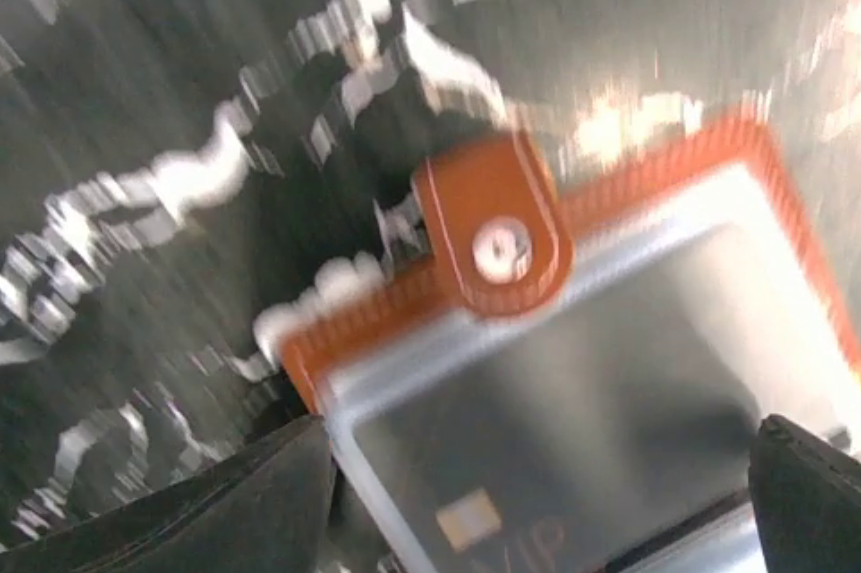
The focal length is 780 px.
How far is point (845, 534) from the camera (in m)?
0.10
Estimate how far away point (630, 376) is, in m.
0.15
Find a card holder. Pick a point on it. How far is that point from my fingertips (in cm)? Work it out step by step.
Where the fingertips would meet: pixel (539, 433), depth ≈ 14.9 cm
Card holder: pixel (545, 384), depth ≈ 14.8 cm
Ahead = object depth - fingertip depth = 14.8 - 14.9 = -0.1 cm
Right of the fingertips ≈ 0.1 cm
Down from the fingertips ≈ -0.9 cm
Total distance = √(ahead² + right² + down²) = √((-0.1)² + 0.1² + (-0.9)²) = 0.9 cm
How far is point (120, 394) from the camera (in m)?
0.15
